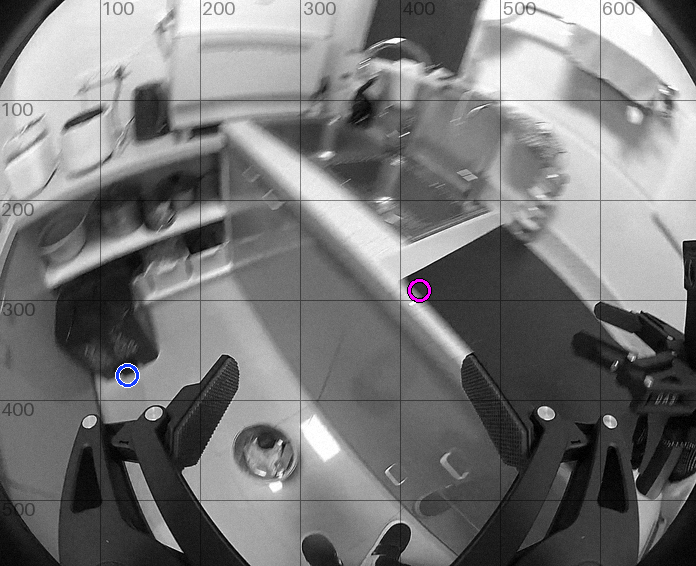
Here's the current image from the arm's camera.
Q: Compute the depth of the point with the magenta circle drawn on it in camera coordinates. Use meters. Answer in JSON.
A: {"value_m": 0.382}
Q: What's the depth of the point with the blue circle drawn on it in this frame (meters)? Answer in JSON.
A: {"value_m": 0.846}
